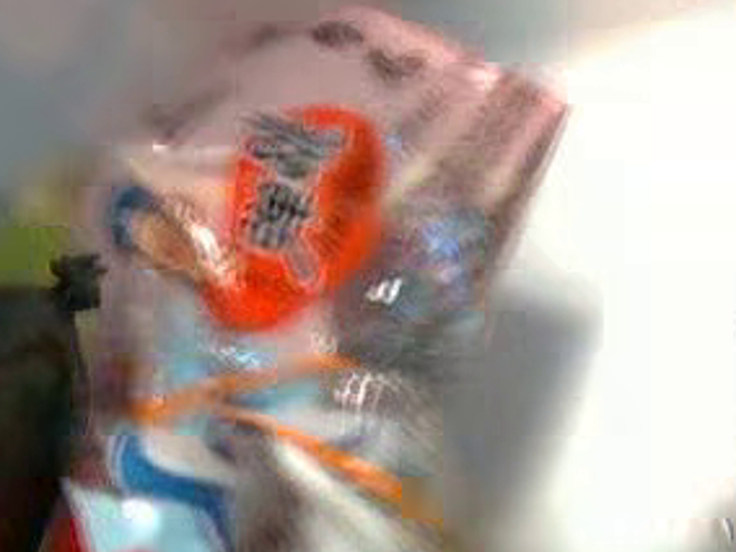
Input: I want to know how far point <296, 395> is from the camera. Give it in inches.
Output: Looks like 4.2 in.
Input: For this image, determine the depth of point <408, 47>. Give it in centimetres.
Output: The depth is 12.6 cm.
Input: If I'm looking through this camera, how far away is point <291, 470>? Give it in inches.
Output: Maybe 4.0 in.
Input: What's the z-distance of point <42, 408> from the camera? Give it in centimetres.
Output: About 8.5 cm from the camera.
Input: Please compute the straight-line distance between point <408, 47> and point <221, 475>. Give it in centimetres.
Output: Straight line: 5.6 cm.
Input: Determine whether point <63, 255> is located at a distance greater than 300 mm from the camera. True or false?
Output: false
